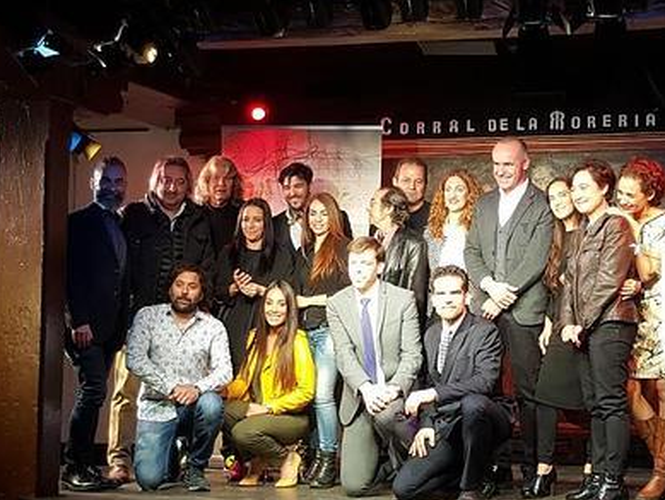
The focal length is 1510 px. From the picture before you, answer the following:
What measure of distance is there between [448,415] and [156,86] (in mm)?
3760

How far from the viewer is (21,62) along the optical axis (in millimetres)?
9146

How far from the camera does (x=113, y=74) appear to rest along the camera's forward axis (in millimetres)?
9865

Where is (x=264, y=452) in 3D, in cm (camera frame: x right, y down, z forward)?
(-44, 131, 982)

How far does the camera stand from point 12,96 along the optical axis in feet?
31.8

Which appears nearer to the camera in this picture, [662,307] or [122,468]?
[662,307]

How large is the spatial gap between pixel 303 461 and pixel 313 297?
109 centimetres

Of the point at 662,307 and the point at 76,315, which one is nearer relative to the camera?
the point at 662,307

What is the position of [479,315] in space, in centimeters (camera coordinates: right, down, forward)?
(95, 43, 977)

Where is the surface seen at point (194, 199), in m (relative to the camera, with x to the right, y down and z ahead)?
(-0.96, -0.35, 10.46)

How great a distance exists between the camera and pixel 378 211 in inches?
397

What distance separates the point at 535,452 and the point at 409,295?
1267mm

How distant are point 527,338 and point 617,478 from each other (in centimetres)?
127

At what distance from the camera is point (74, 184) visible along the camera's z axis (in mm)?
13377

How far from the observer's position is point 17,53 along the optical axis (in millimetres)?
8911

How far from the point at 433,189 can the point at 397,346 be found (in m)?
2.02

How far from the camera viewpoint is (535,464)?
371 inches

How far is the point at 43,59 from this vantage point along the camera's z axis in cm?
905

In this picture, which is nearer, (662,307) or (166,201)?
(662,307)

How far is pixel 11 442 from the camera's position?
374 inches

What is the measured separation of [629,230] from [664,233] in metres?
0.71
